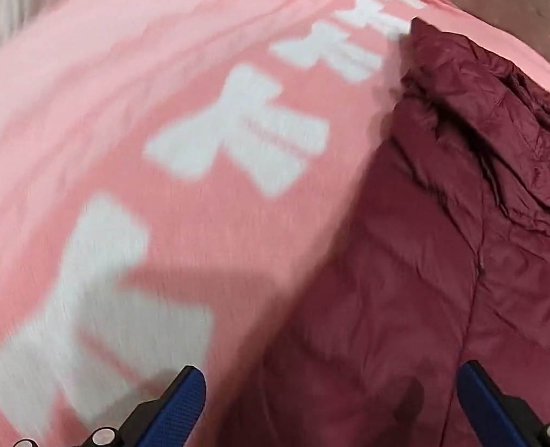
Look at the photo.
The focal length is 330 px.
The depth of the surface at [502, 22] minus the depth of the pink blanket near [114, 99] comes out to 220 mm.
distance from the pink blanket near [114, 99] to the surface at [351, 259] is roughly 191 mm
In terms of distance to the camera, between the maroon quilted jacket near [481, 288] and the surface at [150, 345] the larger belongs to the maroon quilted jacket near [481, 288].
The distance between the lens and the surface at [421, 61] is 262 mm.
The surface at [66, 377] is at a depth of 110 mm.
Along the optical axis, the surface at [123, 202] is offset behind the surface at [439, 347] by 39 mm.
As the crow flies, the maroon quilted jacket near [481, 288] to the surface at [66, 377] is 204 mm.
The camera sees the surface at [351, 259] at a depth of 142 mm.
